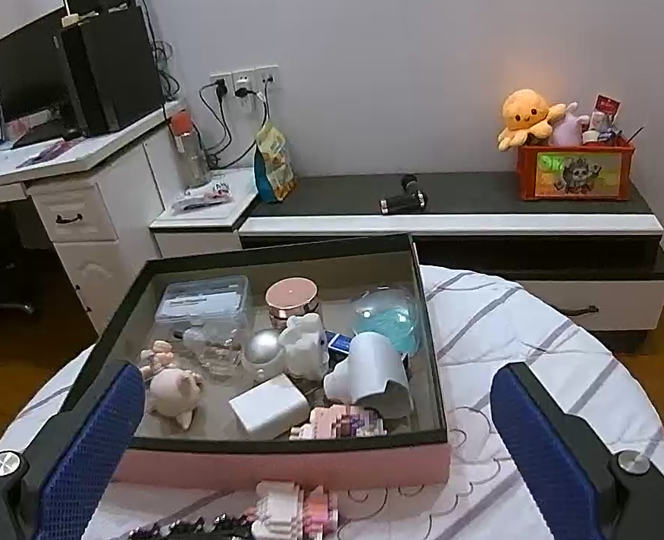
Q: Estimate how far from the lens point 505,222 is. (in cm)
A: 112 centimetres
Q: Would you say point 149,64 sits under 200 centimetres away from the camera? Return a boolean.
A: true
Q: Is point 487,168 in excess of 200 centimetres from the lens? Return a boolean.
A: false
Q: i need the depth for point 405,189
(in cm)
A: 132 centimetres
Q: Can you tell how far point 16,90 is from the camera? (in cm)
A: 145 centimetres
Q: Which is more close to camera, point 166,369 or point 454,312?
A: point 166,369
